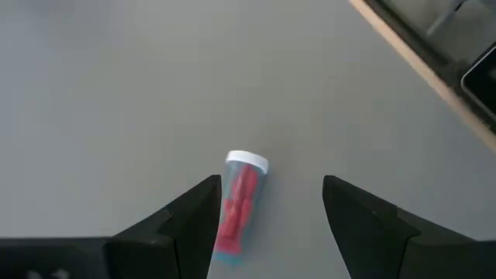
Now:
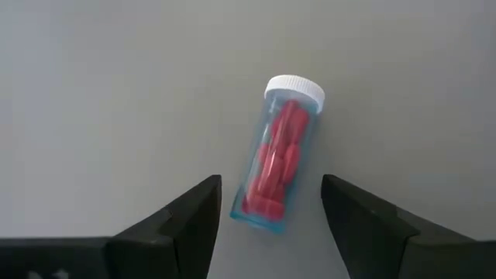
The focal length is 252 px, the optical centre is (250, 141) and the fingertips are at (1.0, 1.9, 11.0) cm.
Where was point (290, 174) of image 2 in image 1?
[245, 220]
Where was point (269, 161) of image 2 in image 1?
[233, 213]
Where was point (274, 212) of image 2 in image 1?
[234, 248]
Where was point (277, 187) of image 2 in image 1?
[235, 230]
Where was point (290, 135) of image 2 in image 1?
[244, 192]
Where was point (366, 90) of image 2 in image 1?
[301, 157]
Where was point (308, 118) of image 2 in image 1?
[256, 181]
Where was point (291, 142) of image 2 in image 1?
[245, 198]
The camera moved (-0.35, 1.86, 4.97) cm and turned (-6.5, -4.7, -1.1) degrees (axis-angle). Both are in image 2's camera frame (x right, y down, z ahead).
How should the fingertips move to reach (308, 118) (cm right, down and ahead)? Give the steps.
Same point in image 1: (256, 181)
Lens distortion: small
Corrected for the turn = (256, 181) rotated by (6.5, 4.7, 1.1) degrees = (276, 153)
Disparity in y = 153 − 118 = 35 px
Pixels from centre = 153 − 141 = 12 px
Depth = (focal length × move down − pixels from centre × move ahead) ÷ disparity = (252 × 1.86 − 12 × 4.97) ÷ 35 = (468.72 − 59.64) ÷ 35 = 409.08 ÷ 35 = 11.7 cm
Right of the camera = (x − centre x) × depth ÷ focal length = (308 − 250) × 11.7 ÷ 252 = 2.7 cm
Down from the camera = (y − centre y) × depth ÷ focal length = (118 − 141) × 11.7 ÷ 252 = -1.1 cm
Offset = (right, down, depth) − fingertips = (2.7, -1.1, 11.7) − (1.0, 1.9, 11.0) = (1.7, -3.0, 0.7) cm
Is that point where the fingertips would close? no
